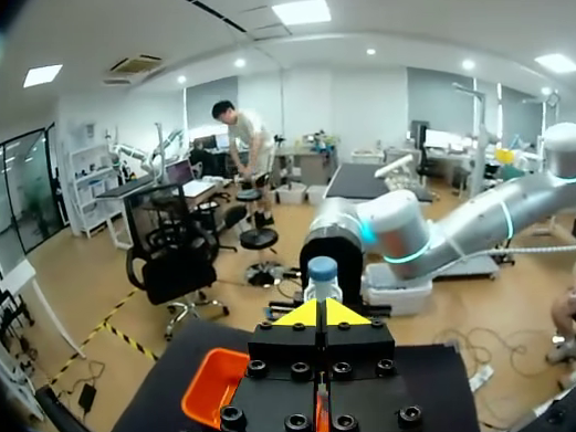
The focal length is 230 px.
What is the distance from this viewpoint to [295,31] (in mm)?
2568

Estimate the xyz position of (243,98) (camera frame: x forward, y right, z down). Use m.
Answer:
(4.864, -1.086, -2.667)

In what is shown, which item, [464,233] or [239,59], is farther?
[239,59]

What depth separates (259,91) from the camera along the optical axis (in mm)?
4700

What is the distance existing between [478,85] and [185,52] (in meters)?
5.82

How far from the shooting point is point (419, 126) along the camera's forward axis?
12.404ft

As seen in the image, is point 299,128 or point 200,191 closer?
point 200,191

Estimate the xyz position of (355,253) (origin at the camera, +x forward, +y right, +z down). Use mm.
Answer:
(230, 68, 39)

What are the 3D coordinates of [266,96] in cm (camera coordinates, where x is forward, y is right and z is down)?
(470.8, -52.9, -262.3)

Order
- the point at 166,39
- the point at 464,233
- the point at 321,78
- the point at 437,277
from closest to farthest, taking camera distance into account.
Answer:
1. the point at 464,233
2. the point at 437,277
3. the point at 166,39
4. the point at 321,78

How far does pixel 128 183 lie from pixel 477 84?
676.7cm

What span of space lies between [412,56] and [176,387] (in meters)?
4.72

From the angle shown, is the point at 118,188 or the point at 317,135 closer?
the point at 118,188

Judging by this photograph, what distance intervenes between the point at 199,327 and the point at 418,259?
0.54 metres

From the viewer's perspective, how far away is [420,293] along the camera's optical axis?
1.23 meters

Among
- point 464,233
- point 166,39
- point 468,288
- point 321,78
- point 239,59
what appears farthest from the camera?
point 321,78

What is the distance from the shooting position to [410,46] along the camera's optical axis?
2.52 metres

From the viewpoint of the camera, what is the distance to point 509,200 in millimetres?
265

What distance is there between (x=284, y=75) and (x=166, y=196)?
168.09 inches

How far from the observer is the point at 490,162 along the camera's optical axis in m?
2.78

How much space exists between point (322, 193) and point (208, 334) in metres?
2.97

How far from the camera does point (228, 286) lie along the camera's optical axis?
1919 mm

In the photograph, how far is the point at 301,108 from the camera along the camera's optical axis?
4.53m
